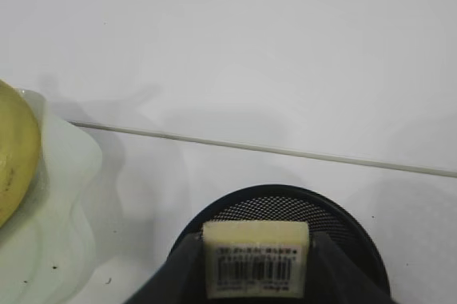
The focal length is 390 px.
Is it a move to the right to line the TCP up with the banana? Write 1 for yes and 0 for no.
0
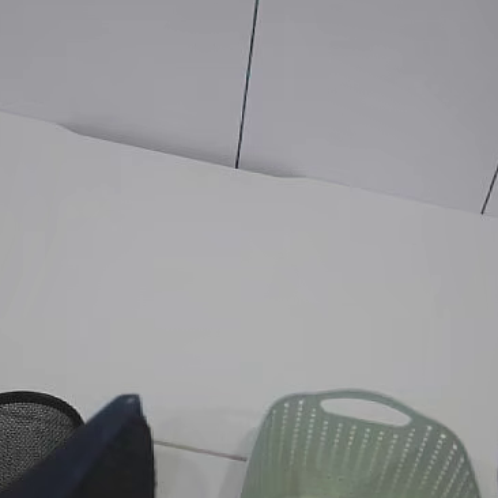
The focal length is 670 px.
Is it a move to the right to line the TCP up with the basket located at x=402, y=479? Write 1 for yes and 0 for no.
1
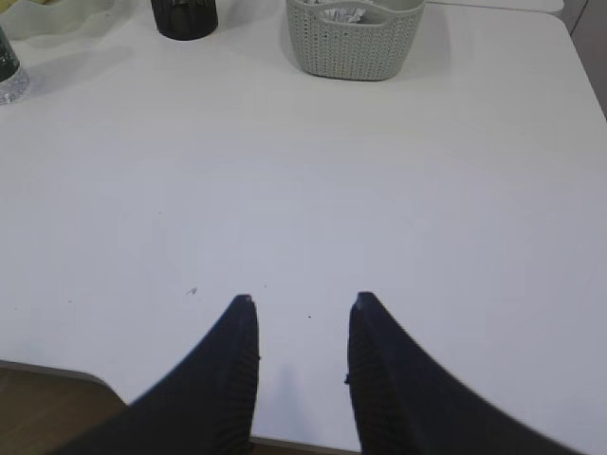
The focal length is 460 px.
Is it a move to the right to line the TCP up with the basket located at x=367, y=49? Write 1 for yes and 0 for no.
1
